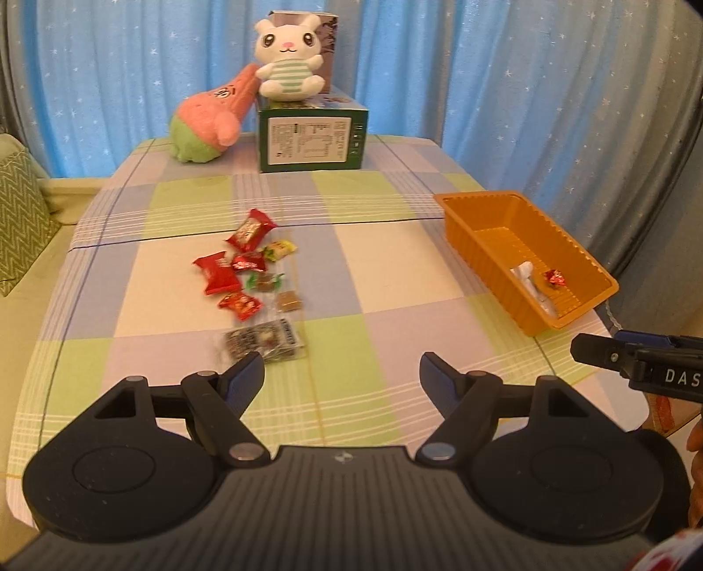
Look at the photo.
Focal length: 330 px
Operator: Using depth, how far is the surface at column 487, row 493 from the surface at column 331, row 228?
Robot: around 461 millimetres
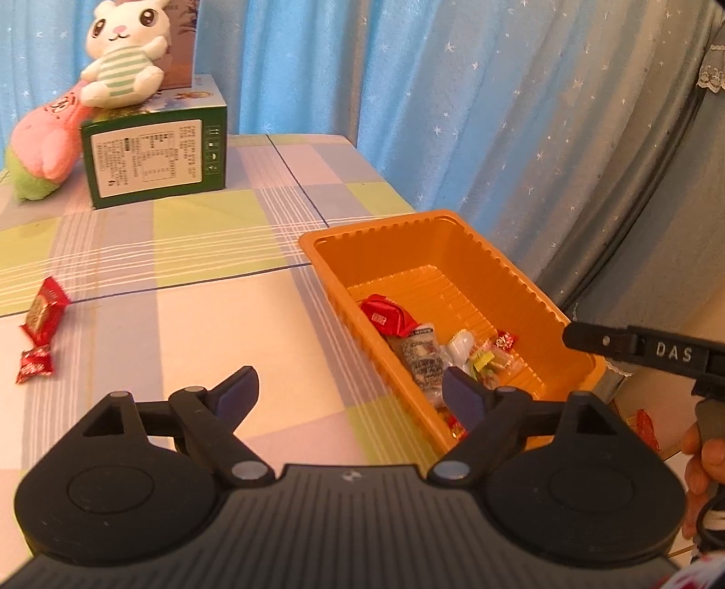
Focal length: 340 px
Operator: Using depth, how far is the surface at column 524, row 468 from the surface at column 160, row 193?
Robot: around 498 millimetres
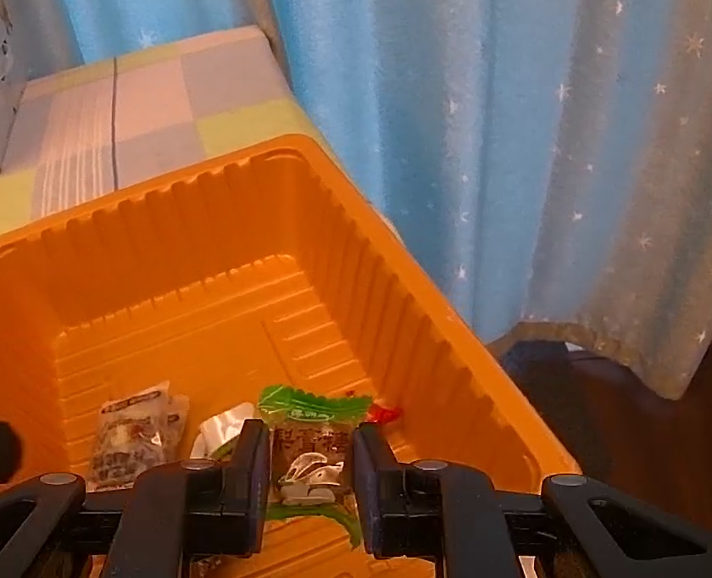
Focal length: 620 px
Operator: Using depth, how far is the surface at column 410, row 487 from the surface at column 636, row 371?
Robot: around 1236 millimetres
